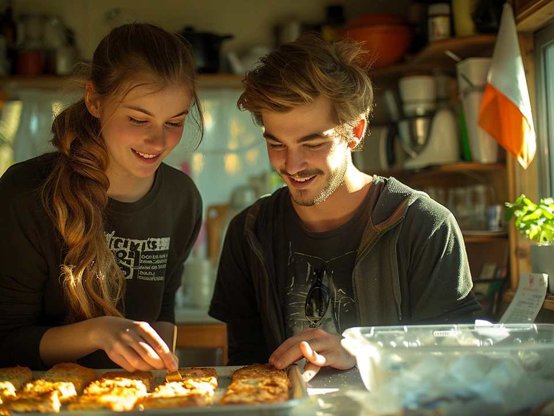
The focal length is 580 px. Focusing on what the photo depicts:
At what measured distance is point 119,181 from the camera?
4.87ft

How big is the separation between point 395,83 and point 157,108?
6.59 feet

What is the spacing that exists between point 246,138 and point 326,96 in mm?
1819

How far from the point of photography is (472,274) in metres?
2.77

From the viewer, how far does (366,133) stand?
1.99 metres

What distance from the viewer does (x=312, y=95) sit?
4.51 ft

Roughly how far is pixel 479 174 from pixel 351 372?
6.06ft

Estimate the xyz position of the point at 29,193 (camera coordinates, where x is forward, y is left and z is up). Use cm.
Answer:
(133, 57, 3)

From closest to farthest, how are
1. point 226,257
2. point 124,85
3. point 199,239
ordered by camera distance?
point 124,85, point 226,257, point 199,239

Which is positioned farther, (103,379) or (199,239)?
(199,239)

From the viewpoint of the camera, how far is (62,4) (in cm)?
322

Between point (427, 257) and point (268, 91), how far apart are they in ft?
1.76

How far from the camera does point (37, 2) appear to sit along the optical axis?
10.6 feet

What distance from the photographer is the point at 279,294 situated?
1.46 meters

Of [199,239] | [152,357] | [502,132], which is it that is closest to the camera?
[152,357]

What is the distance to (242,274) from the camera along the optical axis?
5.11 ft

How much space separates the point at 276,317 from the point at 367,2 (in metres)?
2.33

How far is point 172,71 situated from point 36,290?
590 millimetres

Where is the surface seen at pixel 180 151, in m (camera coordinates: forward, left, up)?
(2.36, 0.39, 0.23)

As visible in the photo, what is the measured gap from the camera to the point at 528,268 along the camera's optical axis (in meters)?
2.27

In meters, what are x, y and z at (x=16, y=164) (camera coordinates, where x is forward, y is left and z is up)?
(1.40, 0.63, 0.10)

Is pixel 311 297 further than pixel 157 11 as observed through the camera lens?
No

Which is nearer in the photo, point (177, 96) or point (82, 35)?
point (177, 96)
